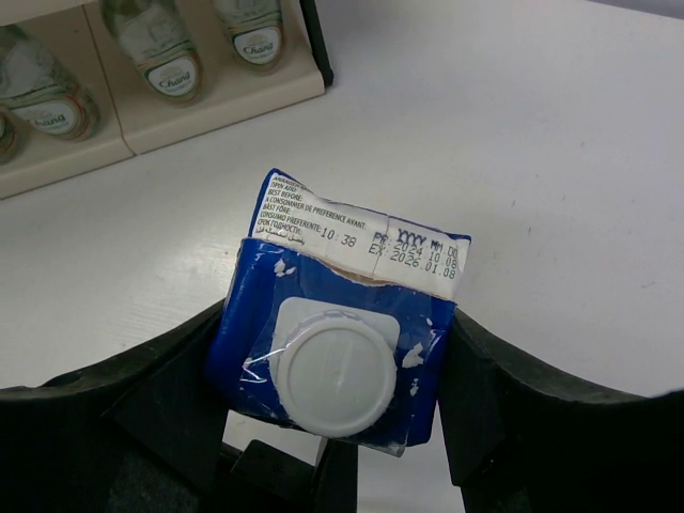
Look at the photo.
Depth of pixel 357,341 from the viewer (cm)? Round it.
Looks like 10 cm.

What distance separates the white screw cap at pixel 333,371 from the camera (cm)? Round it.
Maybe 10 cm.

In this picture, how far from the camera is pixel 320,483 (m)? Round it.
The depth is 0.18 m.

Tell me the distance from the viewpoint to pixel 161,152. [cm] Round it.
Its depth is about 48 cm.

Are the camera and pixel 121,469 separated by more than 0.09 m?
no

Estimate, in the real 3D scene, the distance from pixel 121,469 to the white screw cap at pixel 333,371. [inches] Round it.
roughly 2 in

